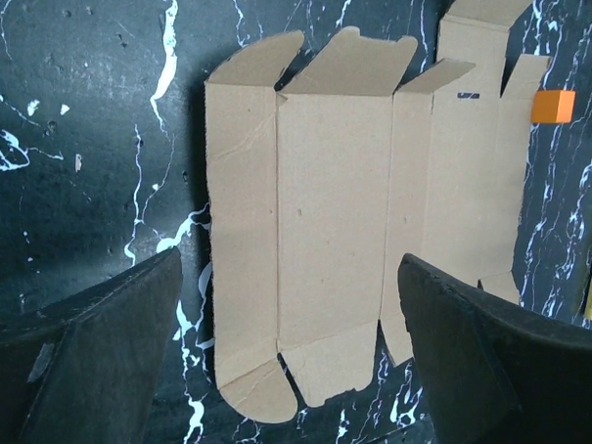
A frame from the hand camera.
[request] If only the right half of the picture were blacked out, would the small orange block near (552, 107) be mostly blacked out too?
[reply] Yes.
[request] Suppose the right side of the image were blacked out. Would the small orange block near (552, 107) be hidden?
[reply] Yes.
